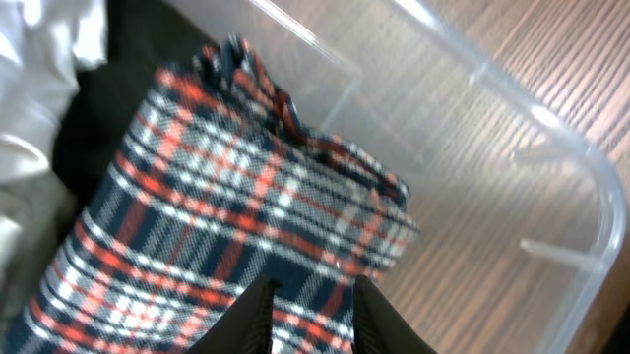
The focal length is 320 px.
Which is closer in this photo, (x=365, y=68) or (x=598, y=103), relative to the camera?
(x=365, y=68)

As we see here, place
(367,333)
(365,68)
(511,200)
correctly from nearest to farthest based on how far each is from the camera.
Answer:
(367,333) < (365,68) < (511,200)

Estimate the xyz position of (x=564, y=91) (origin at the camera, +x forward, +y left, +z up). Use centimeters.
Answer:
(25.9, -20.3, 7.0)

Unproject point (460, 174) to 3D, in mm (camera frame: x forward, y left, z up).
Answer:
(237, -106, 2)

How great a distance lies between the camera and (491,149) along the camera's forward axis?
243 mm

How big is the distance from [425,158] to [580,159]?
139mm

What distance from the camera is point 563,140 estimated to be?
0.840 ft

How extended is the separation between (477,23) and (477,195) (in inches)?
5.28

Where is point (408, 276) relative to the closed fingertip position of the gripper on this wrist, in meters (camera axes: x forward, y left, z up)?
(0.134, -0.067, -0.038)

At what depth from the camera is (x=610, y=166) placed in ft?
0.863

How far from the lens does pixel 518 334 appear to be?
0.810 ft

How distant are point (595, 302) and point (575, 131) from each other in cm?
14.1

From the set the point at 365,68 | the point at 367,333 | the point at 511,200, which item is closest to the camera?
the point at 367,333

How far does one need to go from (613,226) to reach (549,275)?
0.073 meters

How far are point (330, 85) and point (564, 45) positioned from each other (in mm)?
204

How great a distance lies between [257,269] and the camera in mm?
146

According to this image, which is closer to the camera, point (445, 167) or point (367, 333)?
point (367, 333)

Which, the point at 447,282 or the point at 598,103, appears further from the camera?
the point at 598,103

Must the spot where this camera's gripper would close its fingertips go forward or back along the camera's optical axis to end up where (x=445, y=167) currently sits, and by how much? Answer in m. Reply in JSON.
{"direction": "forward", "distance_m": 0.139}

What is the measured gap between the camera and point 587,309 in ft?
0.845

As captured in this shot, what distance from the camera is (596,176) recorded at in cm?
26.1

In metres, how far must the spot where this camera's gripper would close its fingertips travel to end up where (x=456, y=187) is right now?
0.178

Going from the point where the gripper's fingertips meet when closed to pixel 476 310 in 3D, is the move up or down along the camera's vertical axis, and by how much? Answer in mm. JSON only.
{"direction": "down", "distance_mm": 67}

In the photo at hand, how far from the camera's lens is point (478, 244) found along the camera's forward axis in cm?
24.3

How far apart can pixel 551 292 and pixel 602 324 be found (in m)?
0.055

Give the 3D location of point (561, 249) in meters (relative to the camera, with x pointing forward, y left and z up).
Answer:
(0.254, -0.197, -0.058)

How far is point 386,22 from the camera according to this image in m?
0.232
